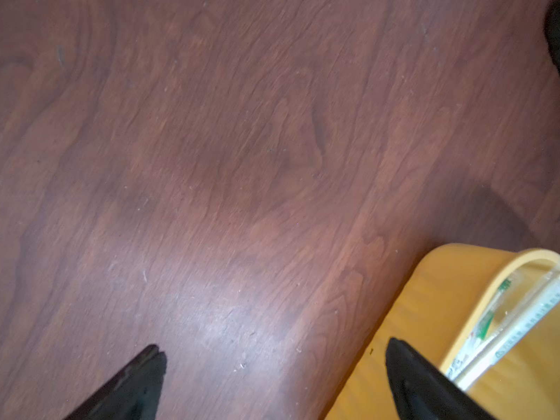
<question>If the end effector should aim straight at the yellow tray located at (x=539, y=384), what in-plane move is needed? Reply in plain English.</question>
<answer>Getting the TCP in line with the yellow tray takes 22.8 centimeters to the right and 13.1 centimeters down.</answer>
<question>Along the approach vector, what's the offset from the TCP to the yellow tray? Reply in plain English.</question>
<answer>Along the gripper's pointing direction, the yellow tray lies ahead of the fingertips by 5.8 centimeters.</answer>
